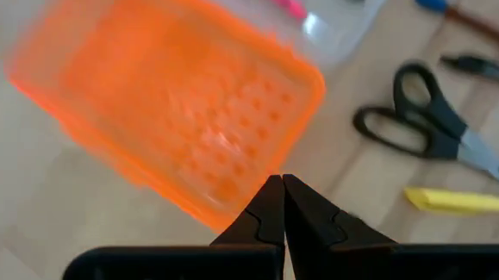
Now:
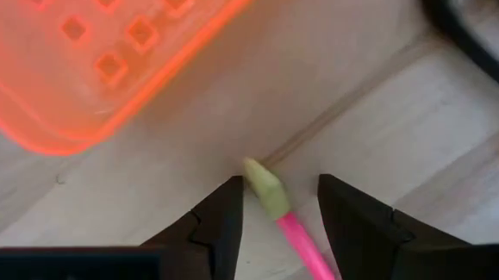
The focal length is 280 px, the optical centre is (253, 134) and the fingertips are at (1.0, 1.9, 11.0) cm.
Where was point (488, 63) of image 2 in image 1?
[393, 146]
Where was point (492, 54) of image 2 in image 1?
[391, 142]
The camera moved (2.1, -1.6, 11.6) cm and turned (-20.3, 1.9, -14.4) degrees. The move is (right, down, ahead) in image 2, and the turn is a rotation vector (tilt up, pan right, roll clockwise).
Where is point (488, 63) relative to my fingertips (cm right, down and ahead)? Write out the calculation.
In image 1: (393, 146)
Lens distortion: small
Without the rotation = (393, 146) rotated by (20.3, -1.9, 14.4) degrees = (390, 80)
Disparity in x = 390 - 488 = -98 px
Pixels from centre = 390 - 253 = 137 px
Depth = (focal length × move right - pixels from centre × move ahead) / disparity = (280 × 2.1 - 137 × 11.6) / (-98) = (588 - 1589.2) / (-98) = -1001.2 / (-98) = 10.2 cm
Right of the camera = (x - centre x) × depth / focal length = (488 - 253) × 10.2 / 280 = 8.6 cm
Down from the camera = (y - centre y) × depth / focal length = (63 - 134) × 10.2 / 280 = -2.6 cm
Offset = (right, down, depth) - fingertips = (8.6, -2.6, 10.2) - (1.0, 1.9, 11.0) = (7.6, -4.5, -0.8) cm
Is that point where the fingertips would close? no
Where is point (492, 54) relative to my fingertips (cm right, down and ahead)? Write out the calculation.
In image 1: (391, 142)
Lens distortion: small
Without the rotation = (391, 142) rotated by (20.3, -1.9, 14.4) degrees = (390, 76)
Disparity in x = 390 - 492 = -102 px
Pixels from centre = 390 - 253 = 137 px
Depth = (focal length × move right - pixels from centre × move ahead) / disparity = (280 × 2.1 - 137 × 11.6) / (-102) = (588 - 1589.2) / (-102) = -1001.2 / (-102) = 9.8 cm
Right of the camera = (x - centre x) × depth / focal length = (492 - 253) × 9.8 / 280 = 8.4 cm
Down from the camera = (y - centre y) × depth / focal length = (54 - 134) × 9.8 / 280 = -2.8 cm
Offset = (right, down, depth) - fingertips = (8.4, -2.8, 9.8) - (1.0, 1.9, 11.0) = (7.4, -4.7, -1.2) cm
Is that point where the fingertips would close? no
